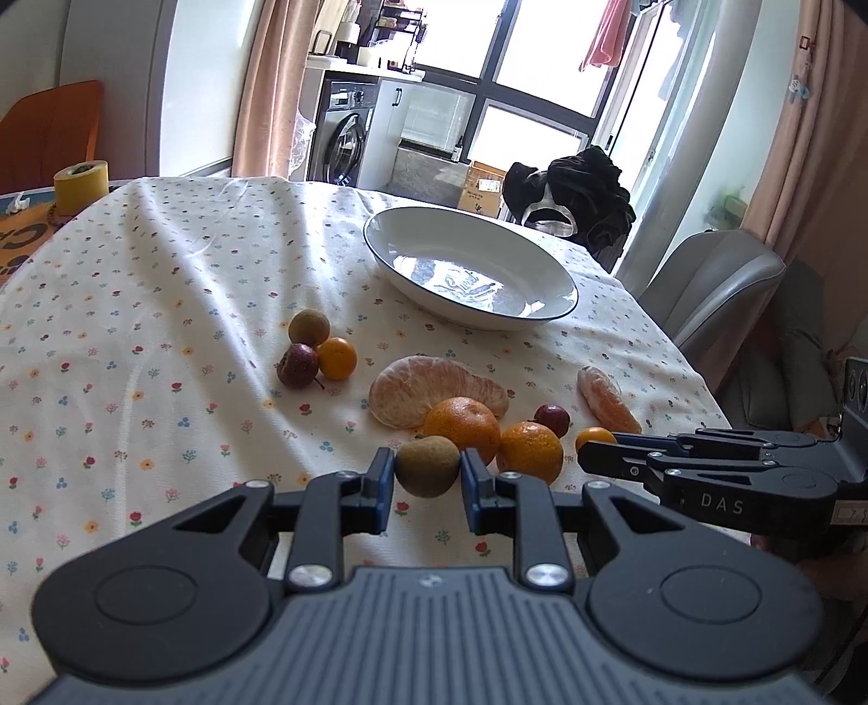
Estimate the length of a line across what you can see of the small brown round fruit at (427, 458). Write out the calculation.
Real size ≈ 2.2 cm
Edges: (427, 437), (427, 497)
Size in pixels = 497 − 437 = 60 px
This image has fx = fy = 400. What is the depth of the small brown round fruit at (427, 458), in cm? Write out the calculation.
Depth = focal length × real size / size in pixels = 400 × 2.2 / 60 = 14.7 cm
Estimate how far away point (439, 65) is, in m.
2.298
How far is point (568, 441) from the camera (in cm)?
26.2
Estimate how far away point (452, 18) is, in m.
2.059
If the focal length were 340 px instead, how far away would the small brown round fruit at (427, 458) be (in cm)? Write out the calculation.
Depth = focal length × real size / size in pixels = 340 × 2.2 / 60 = 12.5 cm
